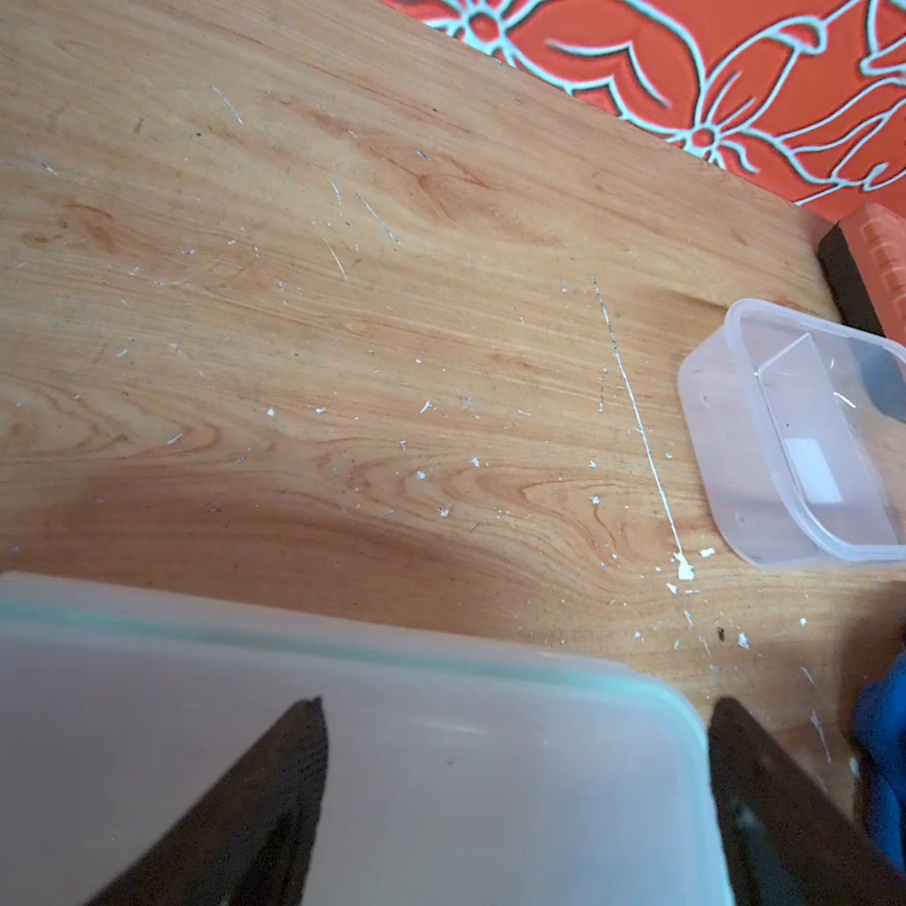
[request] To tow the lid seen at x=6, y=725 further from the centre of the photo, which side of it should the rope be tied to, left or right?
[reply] left
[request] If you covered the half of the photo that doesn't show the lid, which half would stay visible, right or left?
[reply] left
